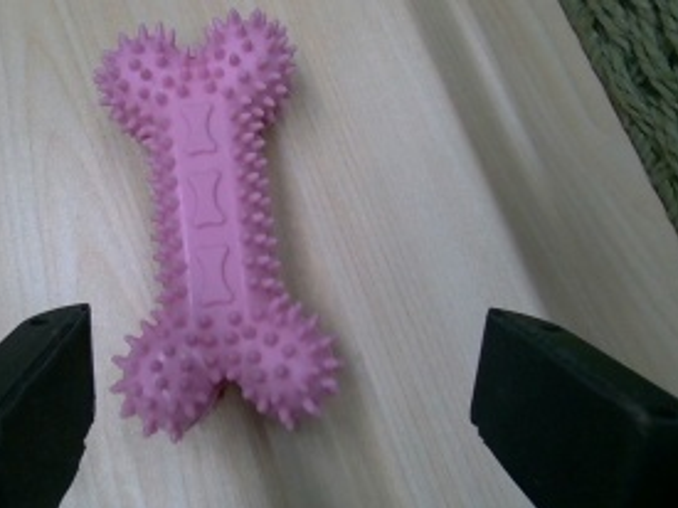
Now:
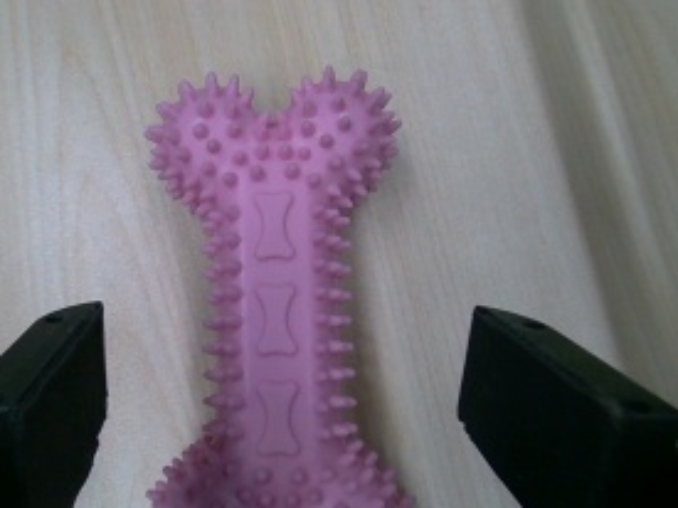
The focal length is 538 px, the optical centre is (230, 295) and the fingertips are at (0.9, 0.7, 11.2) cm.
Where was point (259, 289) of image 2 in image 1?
[191, 177]
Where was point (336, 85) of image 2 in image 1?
[240, 21]
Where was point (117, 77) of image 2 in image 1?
[72, 55]
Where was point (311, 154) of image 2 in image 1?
[224, 71]
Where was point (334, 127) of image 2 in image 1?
[239, 49]
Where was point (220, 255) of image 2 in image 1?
[159, 159]
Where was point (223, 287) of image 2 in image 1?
[162, 182]
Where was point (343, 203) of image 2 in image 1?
[256, 111]
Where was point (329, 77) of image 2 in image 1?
[233, 16]
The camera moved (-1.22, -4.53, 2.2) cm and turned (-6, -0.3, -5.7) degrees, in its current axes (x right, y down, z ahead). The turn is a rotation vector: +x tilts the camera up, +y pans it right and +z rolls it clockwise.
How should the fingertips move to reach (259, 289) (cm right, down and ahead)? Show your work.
Match in image 1: (191, 177)
Lens distortion: small
Without the rotation = (191, 177) rotated by (6, 0.3, 5.7) degrees = (208, 113)
Disparity in y = 113 - 289 = -176 px
Pixels from centre = 113 - 295 = -182 px
Depth = (focal length * move down - pixels from centre * move ahead) / disparity = (538 * (-4.53) - (-182) * 2.2) / (-176) = (-2437.14 - (-400.4)) / (-176) = -2036.74 / (-176) = 11.6 cm
Right of the camera = (x - centre x) * depth / focal length = (259 - 230) * 11.6 / 538 = 0.6 cm
Down from the camera = (y - centre y) * depth / focal length = (289 - 295) * 11.6 / 538 = -0.1 cm
From the fingertips = (right, down, depth) - fingertips = (0.6, -0.1, 11.6) - (0.9, 0.7, 11.2) = (-0.3, -0.8, 0.4) cm
Is that point where the fingertips would close? maybe
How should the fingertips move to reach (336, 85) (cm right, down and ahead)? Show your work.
Match in image 1: (240, 21)
Lens distortion: small
Without the rotation = (240, 21) rotated by (6, 0.3, 5.7) degrees = (275, -52)
Disparity in y = -52 - 85 = -137 px
Pixels from centre = -52 - 295 = -347 px
Depth = (focal length * move down - pixels from centre * move ahead) / disparity = (538 * (-4.53) - (-347) * 2.2) / (-137) = (-2437.14 - (-763.4)) / (-137) = -1673.74 / (-137) = 12.2 cm
Right of the camera = (x - centre x) * depth / focal length = (336 - 230) * 12.2 / 538 = 2.4 cm
Down from the camera = (y - centre y) * depth / focal length = (85 - 295) * 12.2 / 538 = -4.8 cm
From the fingertips = (right, down, depth) - fingertips = (2.4, -4.8, 12.2) - (0.9, 0.7, 11.2) = (1.5, -5.5, 1.0) cm
Is that point where the fingertips would close? no
